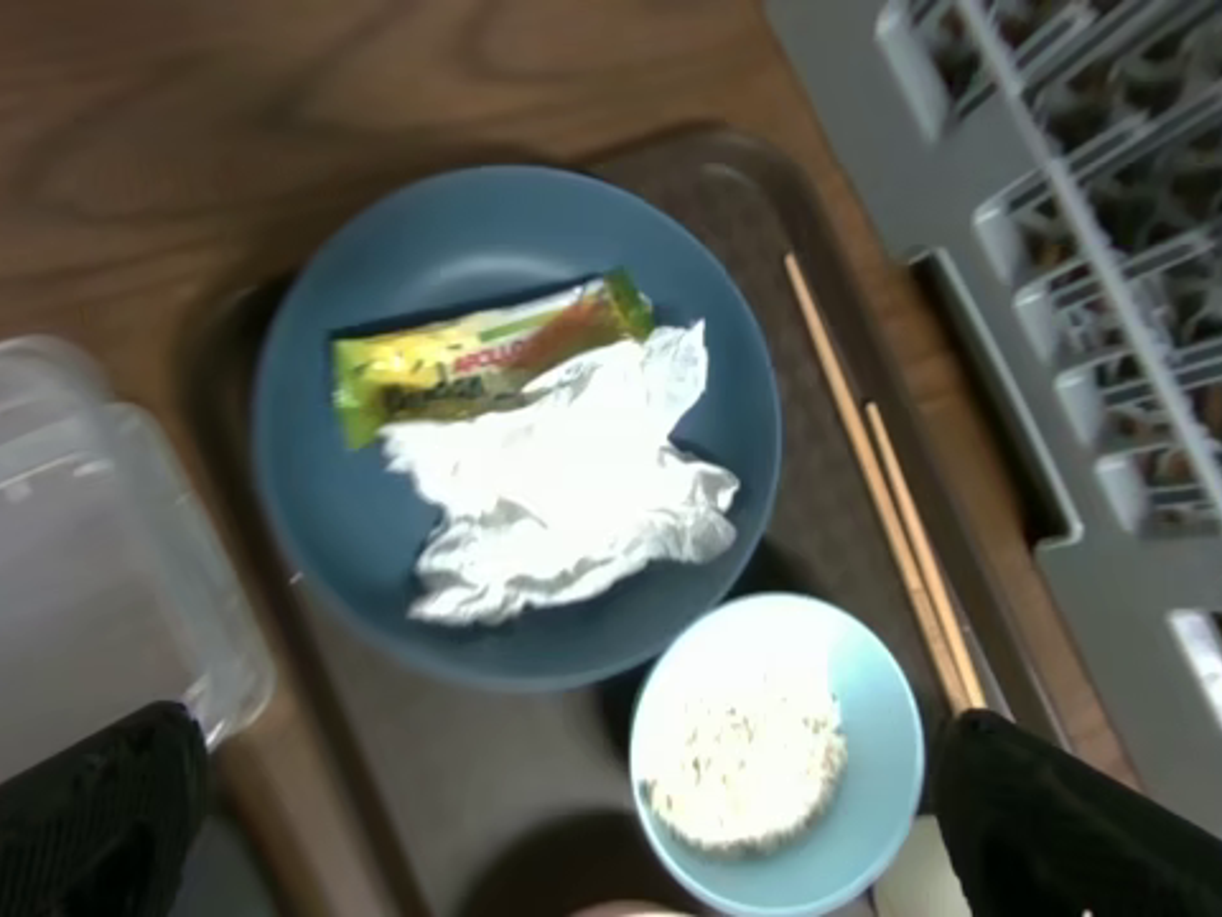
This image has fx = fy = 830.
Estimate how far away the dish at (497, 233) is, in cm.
32.0
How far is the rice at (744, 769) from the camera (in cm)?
33.5
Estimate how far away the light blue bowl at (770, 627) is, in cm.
34.3
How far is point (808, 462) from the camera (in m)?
0.388
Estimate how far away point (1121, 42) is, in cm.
43.3
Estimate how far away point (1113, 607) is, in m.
0.373
